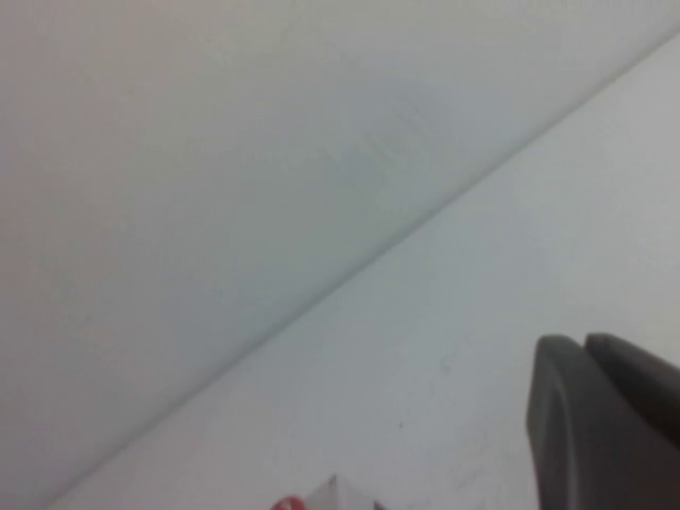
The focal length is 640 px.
viewer distance to the box located at [338, 495]: 38.1 cm
dist the spot at pixel [98, 488] to the box located at [338, 495]: 55.6 cm
the spot at pixel [502, 82] z-depth: 64.5 cm
shallower of the spot at pixel [243, 182] and the spot at pixel [658, 387]: the spot at pixel [658, 387]
the spot at pixel [302, 38] camera distance: 59.3 cm
the spot at pixel [98, 488] z distance from camera: 82.4 cm
range to the spot at pixel [585, 260]: 47.7 cm
